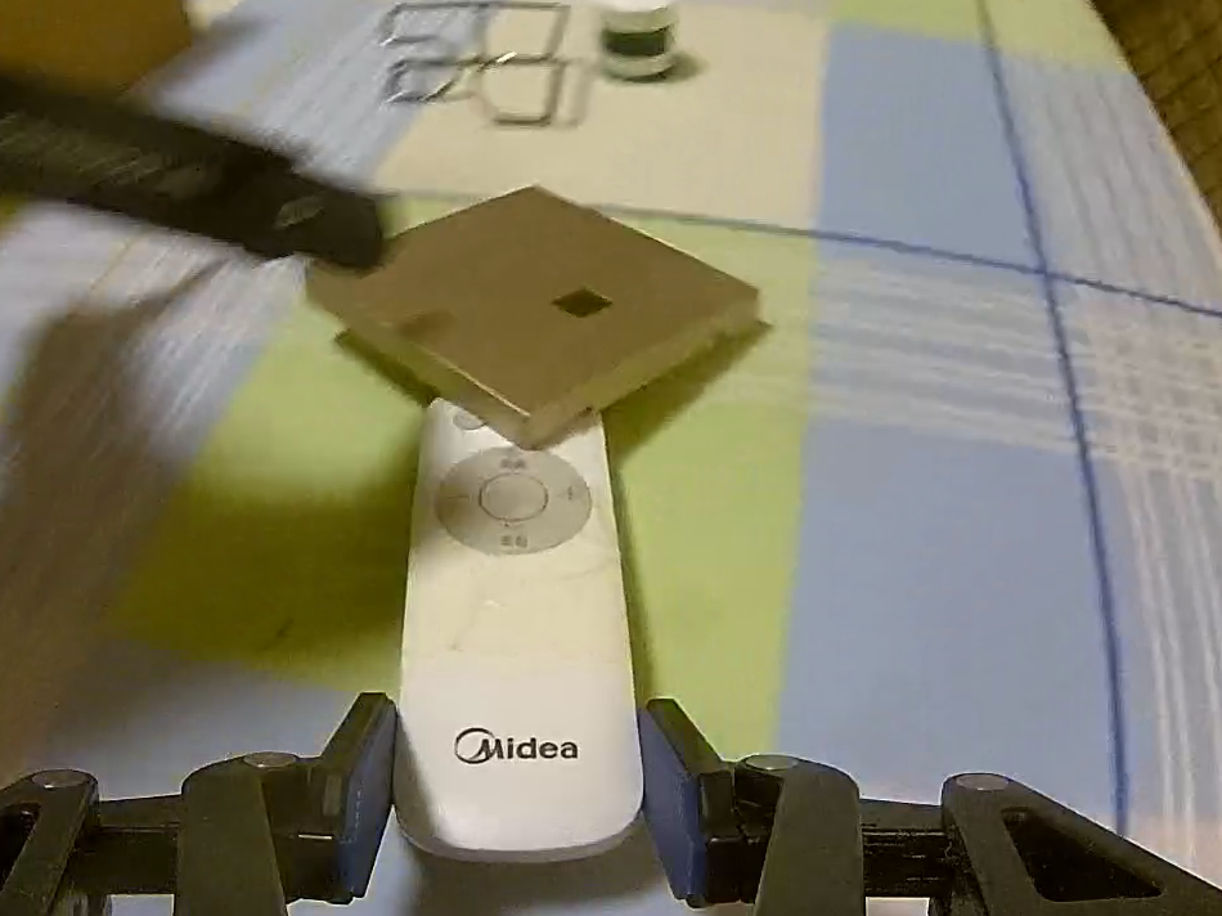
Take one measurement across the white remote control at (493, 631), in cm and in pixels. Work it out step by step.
Physical size: about 3.6 cm
Endpoints: (404, 628), (628, 636)
Size in the image = sqrt((628 - 404)^2 + (636 - 628)^2) = 224 px
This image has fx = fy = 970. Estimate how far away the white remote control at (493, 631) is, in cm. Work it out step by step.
Depth = focal length * physical size / size in the image = 970 * 3.6 / 224 = 15.6 cm
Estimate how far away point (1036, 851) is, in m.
0.076
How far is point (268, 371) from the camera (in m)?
0.254
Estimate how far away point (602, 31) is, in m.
0.331
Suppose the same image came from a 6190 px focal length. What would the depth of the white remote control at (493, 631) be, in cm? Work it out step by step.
Depth = focal length * physical size / size in the image = 6190 * 3.6 / 224 = 99.5 cm
